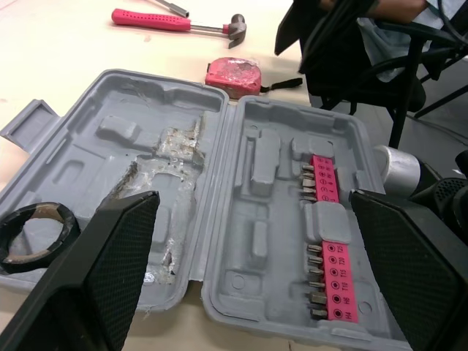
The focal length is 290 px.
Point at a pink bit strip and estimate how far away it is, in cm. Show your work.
Position in the image: (327, 245)
Edge pixels: (335, 242), (342, 320)
Span in pixels = √((342 − 335)² + (320 − 242)²) = 78 px
True span ≈ 4.6 cm
Distance from the camera = focal length × true span ÷ span in pixels = 290 × 4.6 ÷ 78 = 17.1 cm
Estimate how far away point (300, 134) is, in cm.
26.2
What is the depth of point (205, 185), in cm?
20.0
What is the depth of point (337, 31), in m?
0.251
